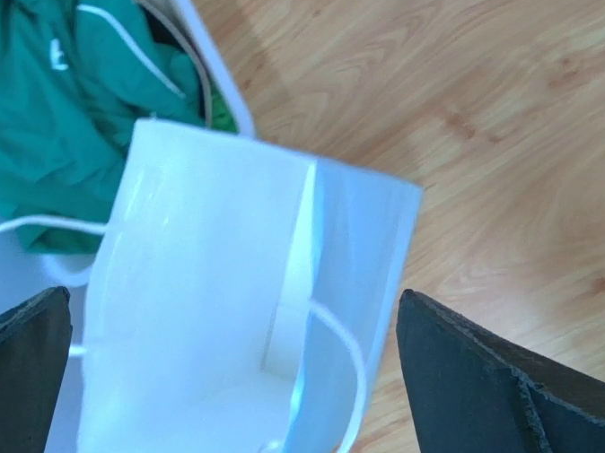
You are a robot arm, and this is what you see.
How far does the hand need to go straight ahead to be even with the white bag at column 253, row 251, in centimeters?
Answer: Along the tool axis, the white bag at column 253, row 251 sits beyond the tool tip by 17.9 centimeters.
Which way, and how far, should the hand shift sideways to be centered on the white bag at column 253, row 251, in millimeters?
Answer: Seen from the wrist camera, the white bag at column 253, row 251 is offset from the fingertips by 12 millimeters right.
